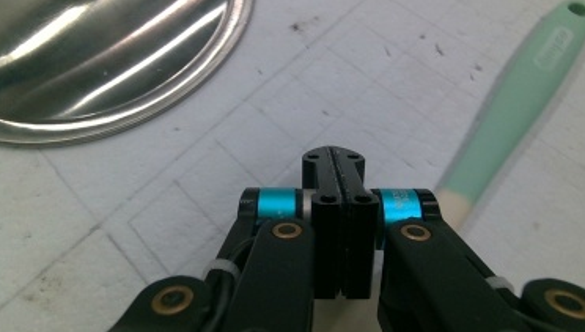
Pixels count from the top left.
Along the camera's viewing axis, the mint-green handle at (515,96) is 12 centimetres out.
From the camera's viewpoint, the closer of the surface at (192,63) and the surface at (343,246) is the surface at (343,246).
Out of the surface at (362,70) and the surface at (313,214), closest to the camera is the surface at (313,214).
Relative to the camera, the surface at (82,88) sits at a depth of 13 centimetres.
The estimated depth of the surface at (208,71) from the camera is 14 centimetres.
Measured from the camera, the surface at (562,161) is 11 centimetres away.
